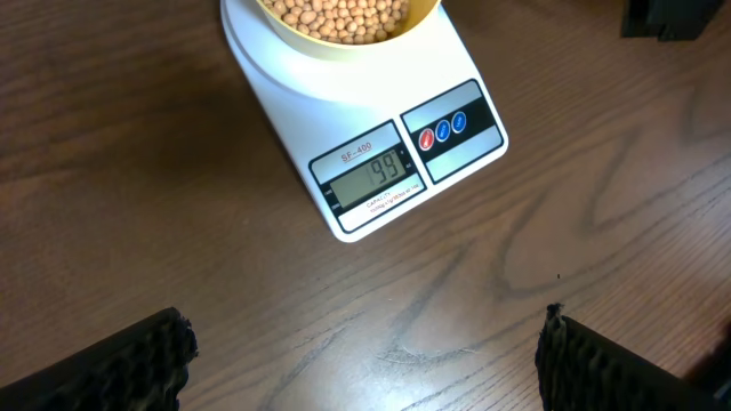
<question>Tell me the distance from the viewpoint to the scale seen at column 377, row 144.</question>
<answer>The camera is 25.3 centimeters from the scale seen at column 377, row 144.</answer>
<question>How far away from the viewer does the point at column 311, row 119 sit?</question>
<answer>24.3 centimeters or so.</answer>
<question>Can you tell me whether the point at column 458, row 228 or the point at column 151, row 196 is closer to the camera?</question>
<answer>It's the point at column 151, row 196.</answer>
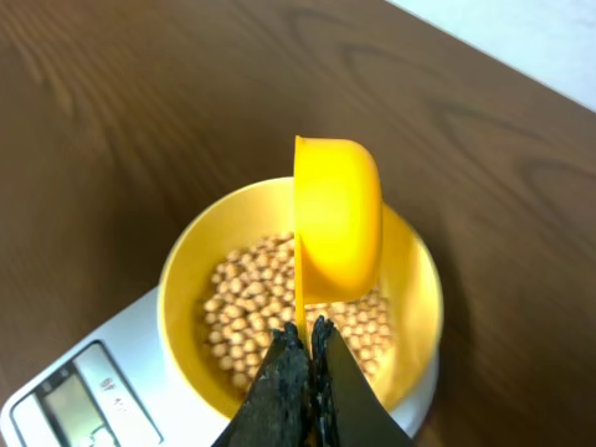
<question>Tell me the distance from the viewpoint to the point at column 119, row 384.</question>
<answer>The camera is 20.7 centimeters from the point at column 119, row 384.</answer>
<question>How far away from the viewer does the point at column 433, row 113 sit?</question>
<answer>35.3 centimeters or so.</answer>
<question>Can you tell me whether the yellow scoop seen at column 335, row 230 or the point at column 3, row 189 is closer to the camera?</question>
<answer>It's the yellow scoop seen at column 335, row 230.</answer>
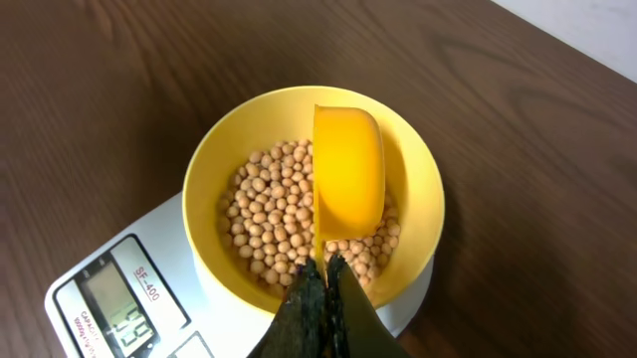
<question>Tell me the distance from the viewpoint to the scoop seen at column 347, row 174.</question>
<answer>The camera is 12.0 centimeters from the scoop seen at column 347, row 174.</answer>
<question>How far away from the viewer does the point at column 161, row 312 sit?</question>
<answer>17.7 centimeters or so.</answer>
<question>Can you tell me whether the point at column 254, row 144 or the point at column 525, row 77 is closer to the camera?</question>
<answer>It's the point at column 254, row 144.</answer>
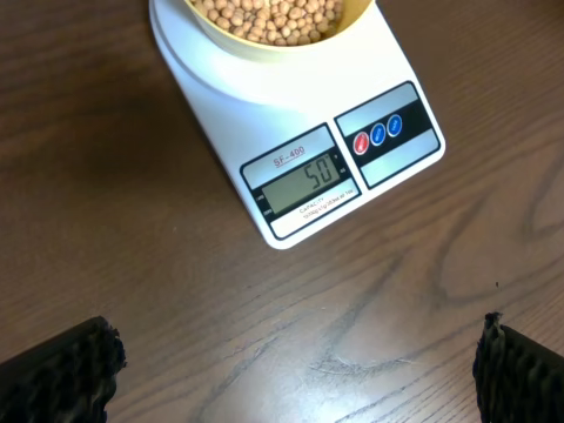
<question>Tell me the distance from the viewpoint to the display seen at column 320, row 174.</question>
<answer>The camera is 25.4 centimeters from the display seen at column 320, row 174.</answer>
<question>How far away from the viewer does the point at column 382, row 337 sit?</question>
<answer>27.0 centimeters or so.</answer>
